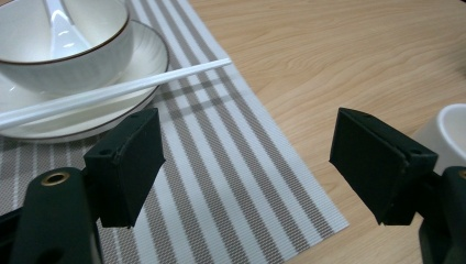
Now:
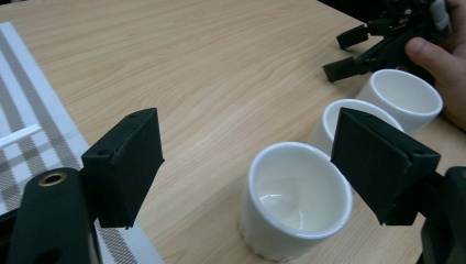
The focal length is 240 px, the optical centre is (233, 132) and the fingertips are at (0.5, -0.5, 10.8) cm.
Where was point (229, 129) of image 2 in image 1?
[369, 99]
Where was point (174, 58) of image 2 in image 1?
[312, 32]
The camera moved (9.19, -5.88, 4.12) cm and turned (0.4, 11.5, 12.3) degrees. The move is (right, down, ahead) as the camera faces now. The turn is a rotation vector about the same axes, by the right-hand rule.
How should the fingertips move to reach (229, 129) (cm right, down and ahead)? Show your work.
In image 1: (369, 99)
Lens distortion: small
Without the rotation = (369, 99) rotated by (-0.4, -11.5, -12.3) degrees = (303, 82)
Disparity in x = 303 - 229 = 74 px
Pixels from centre = 303 - 233 = 70 px
Depth = (focal length · move right - pixels from centre · move ahead) / disparity = (240 · 9.19 - 70 · 4.12) / 74 = (2205.6 - 288.4) / 74 = 1917.2 / 74 = 25.9 cm
Right of the camera = (x - centre x) · depth / focal length = (229 - 233) · 25.9 / 240 = -0.4 cm
Down from the camera = (y - centre y) · depth / focal length = (129 - 132) · 25.9 / 240 = -0.3 cm
Offset = (right, down, depth) - fingertips = (-0.4, -0.3, 25.9) - (0.5, -0.5, 10.8) = (-0.9, 0.2, 15.1) cm
Between the fingers? no
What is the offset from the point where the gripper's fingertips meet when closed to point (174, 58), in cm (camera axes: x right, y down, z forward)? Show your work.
In image 1: (312, 32)
Lens distortion: small
Without the rotation = (312, 32) rotated by (-0.4, -11.5, -12.3) degrees = (240, 28)
Disparity in x = 240 - 174 = 66 px
Pixels from centre = 240 - 233 = 7 px
Depth = (focal length · move right - pixels from centre · move ahead) / disparity = (240 · 9.19 - 7 · 4.12) / 66 = (2205.6 - 28.84) / 66 = 2176.76 / 66 = 33.0 cm
Right of the camera = (x - centre x) · depth / focal length = (174 - 233) · 33.0 / 240 = -8.1 cm
Down from the camera = (y - centre y) · depth / focal length = (58 - 132) · 33.0 / 240 = -10.2 cm
Offset = (right, down, depth) - fingertips = (-8.1, -10.2, 33.0) - (0.5, -0.5, 10.8) = (-8.6, -9.7, 22.2) cm
Between the fingers? no
